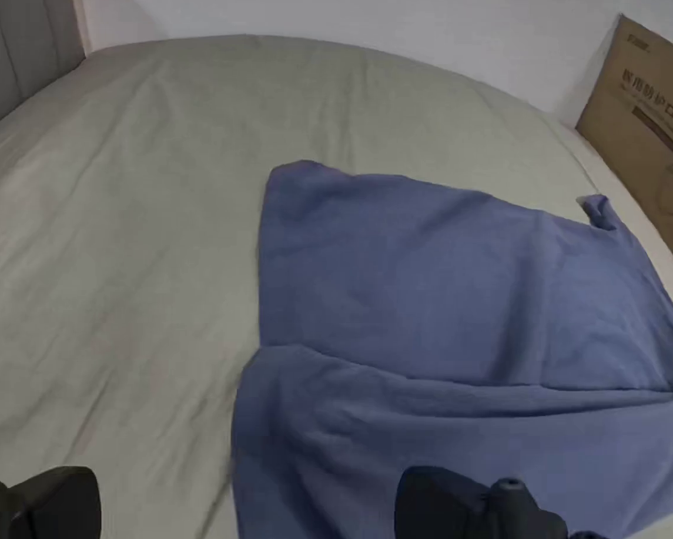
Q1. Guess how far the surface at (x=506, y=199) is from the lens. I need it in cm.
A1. Depth: 36.7 cm.

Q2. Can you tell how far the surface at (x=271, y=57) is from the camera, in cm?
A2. Roughly 56.6 cm.

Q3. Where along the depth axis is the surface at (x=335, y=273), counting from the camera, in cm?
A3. Around 22.8 cm.

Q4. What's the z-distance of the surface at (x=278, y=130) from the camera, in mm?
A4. 348 mm.

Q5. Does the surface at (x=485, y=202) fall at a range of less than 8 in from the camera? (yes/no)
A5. no

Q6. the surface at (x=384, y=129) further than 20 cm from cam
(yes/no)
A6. yes

